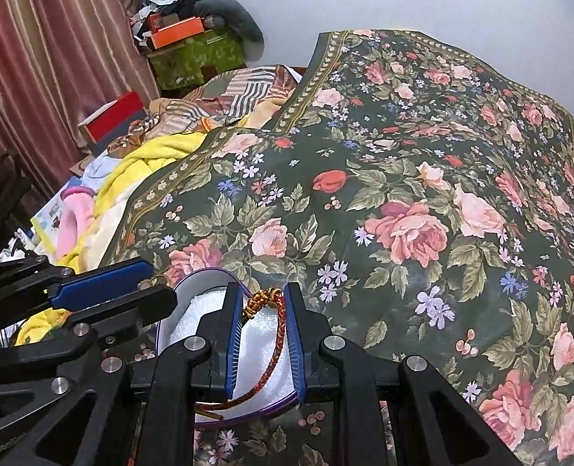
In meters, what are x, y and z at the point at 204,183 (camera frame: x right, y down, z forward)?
(-0.083, -0.050, 0.260)

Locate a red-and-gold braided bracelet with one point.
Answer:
(273, 352)

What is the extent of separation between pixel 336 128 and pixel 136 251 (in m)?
0.343

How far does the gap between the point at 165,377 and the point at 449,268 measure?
6.80 inches

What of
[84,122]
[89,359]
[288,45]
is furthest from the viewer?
[288,45]

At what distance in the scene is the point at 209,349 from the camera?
0.244ft

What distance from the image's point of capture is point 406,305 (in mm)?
154

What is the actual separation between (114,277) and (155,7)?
174.9 centimetres

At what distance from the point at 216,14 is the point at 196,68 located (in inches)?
13.85

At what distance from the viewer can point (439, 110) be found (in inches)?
16.15

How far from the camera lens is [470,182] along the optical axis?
0.208 m

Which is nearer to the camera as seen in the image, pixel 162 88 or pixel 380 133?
pixel 380 133

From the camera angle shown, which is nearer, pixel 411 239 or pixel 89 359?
pixel 89 359

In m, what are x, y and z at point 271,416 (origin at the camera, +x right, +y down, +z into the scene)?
(-0.006, 0.111, 0.135)

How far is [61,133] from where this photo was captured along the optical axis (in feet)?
3.494

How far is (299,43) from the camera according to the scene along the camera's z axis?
1282 millimetres

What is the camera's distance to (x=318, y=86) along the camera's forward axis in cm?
46.6

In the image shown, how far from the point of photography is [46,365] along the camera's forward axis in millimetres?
56
